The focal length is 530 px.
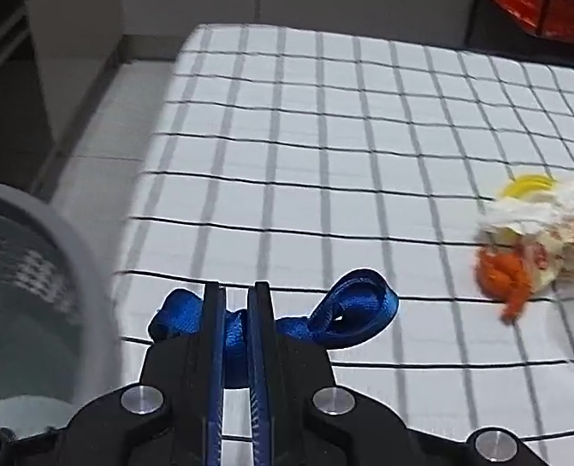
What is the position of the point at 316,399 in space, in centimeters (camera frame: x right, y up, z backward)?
(0.5, -2.8, -8.4)

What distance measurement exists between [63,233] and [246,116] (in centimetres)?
19.7

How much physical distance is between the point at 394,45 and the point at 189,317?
481mm

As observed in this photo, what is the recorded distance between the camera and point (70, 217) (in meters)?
0.90

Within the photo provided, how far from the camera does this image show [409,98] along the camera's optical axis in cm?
46.7

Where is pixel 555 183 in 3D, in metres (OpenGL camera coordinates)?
(0.200, 0.031, -0.353)

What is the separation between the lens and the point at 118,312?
27.8 centimetres

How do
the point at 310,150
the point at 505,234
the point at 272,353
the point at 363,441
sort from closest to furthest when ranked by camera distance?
the point at 363,441 < the point at 272,353 < the point at 505,234 < the point at 310,150

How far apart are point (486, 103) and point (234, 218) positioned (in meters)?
0.29

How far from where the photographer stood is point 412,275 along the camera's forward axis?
32.0 centimetres

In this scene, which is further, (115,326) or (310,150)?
(310,150)

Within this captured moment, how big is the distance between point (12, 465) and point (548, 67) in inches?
24.56

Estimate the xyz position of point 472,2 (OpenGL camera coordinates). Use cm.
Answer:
(47.3, 55.3, -115.2)

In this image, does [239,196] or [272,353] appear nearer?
[272,353]

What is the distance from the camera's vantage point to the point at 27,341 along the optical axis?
0.39 m

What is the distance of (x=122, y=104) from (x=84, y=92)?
146 millimetres

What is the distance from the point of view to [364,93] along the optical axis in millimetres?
464

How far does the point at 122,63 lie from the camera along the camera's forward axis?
128.3 centimetres

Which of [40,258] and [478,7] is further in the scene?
[478,7]

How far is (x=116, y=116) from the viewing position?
1129mm

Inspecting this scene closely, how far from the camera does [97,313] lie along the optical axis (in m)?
0.25

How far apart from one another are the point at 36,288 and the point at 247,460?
203 mm

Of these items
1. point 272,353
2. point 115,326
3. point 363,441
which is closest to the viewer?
point 363,441
